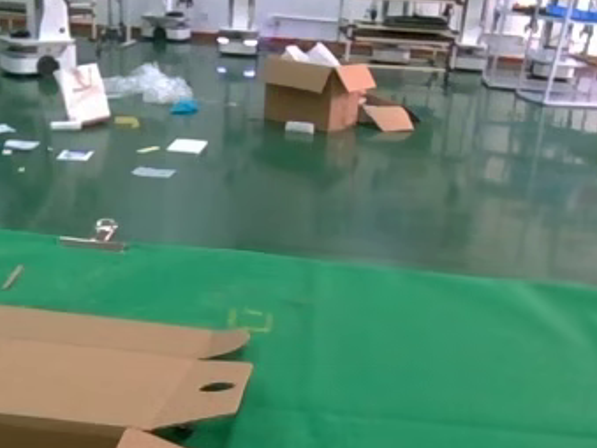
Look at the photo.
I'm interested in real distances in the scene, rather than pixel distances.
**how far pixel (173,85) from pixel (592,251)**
2.92 metres

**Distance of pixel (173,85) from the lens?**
4.61 metres

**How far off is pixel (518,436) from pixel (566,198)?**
2.97 metres

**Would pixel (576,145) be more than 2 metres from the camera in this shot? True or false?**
true

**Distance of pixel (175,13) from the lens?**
5.82 metres

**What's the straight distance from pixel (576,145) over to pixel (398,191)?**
1.34 metres

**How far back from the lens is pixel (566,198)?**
3.25 metres

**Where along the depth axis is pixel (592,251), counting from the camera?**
2.73 metres

